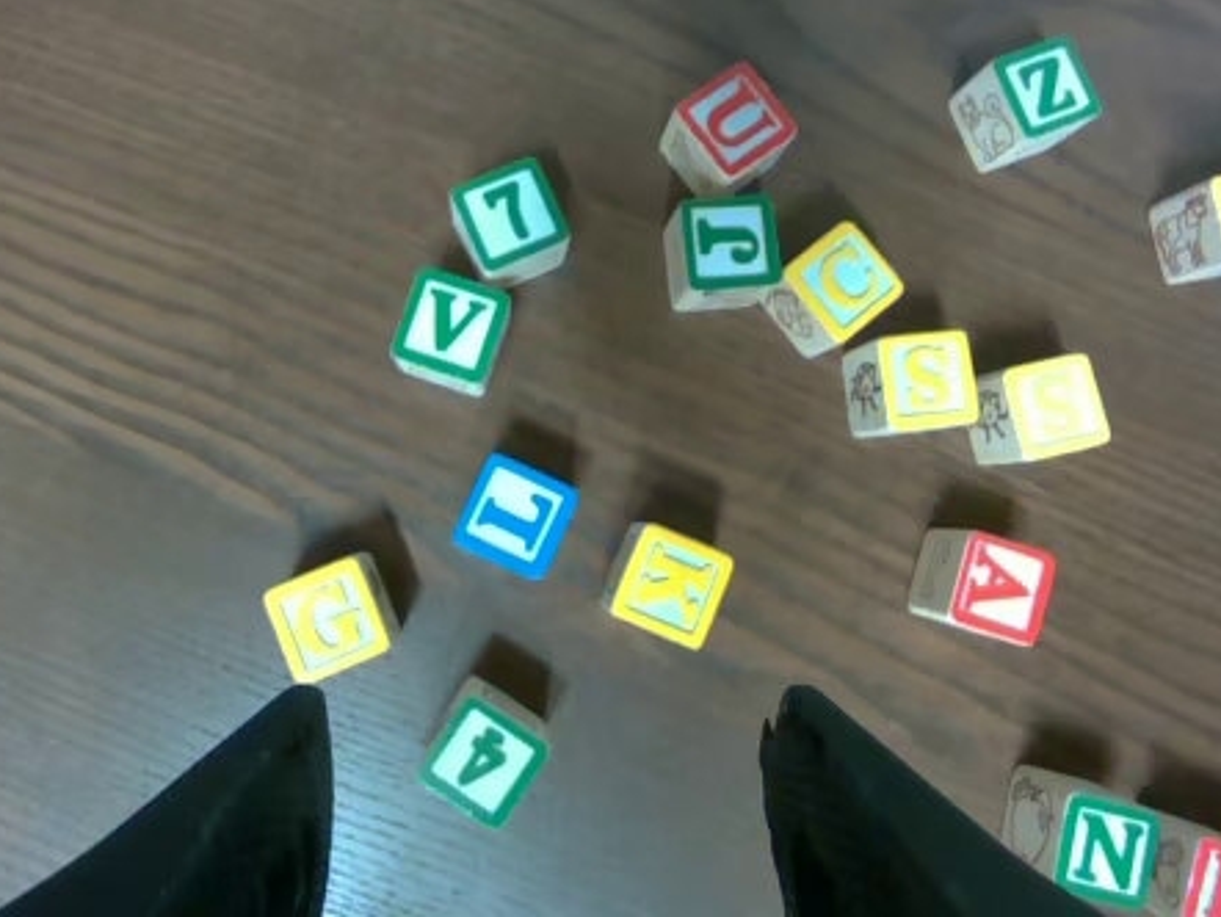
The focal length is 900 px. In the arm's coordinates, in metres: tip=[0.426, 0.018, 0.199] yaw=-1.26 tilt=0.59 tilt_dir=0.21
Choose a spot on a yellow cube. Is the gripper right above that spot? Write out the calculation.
Yellow cube: at (330, 611)
Going straight down, the gripper lands at: (493, 599)
Offset right in the picture: about -0.049 m
Offset up in the picture: about -0.002 m
Picture right, in the arm's axes = (cos(yaw), sin(yaw)) = (cos(-1.26), sin(-1.26)) = (0.306, -0.952)
Picture up, in the arm's axes = (-sin(yaw), cos(yaw)) = (0.952, 0.306)
Move = offset right * picture right + offset up * picture up = -0.049 * (0.306, -0.952) + (-0.002) * (0.952, 0.306) = (-0.017, 0.046) m
New position = tip + move = (0.426, 0.018) + (-0.017, 0.046) = (0.409, 0.064) m
Distance to move = sqrt((-0.017)^2 + 0.046^2) = 0.049 m
Lined up (within 0.02 m)? 0.049 >= 0.02, so no
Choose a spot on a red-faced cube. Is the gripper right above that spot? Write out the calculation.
Red-faced cube: at (982, 586)
Going straight down, the gripper lands at: (493, 599)
Offset right in the picture: about 0.150 m
Offset up in the picture: about 0.007 m
Picture right, in the arm's axes = (cos(yaw), sin(yaw)) = (cos(-1.26), sin(-1.26)) = (0.306, -0.952)
Picture up, in the arm's axes = (-sin(yaw), cos(yaw)) = (0.952, 0.306)
Move = offset right * picture right + offset up * picture up = 0.150 * (0.306, -0.952) + 0.007 * (0.952, 0.306) = (0.053, -0.141) m
New position = tip + move = (0.426, 0.018) + (0.053, -0.141) = (0.479, -0.123) m
Distance to move = sqrt(0.053^2 + (-0.141)^2) = 0.151 m
Lined up (within 0.02 m)? 0.151 >= 0.02, so no
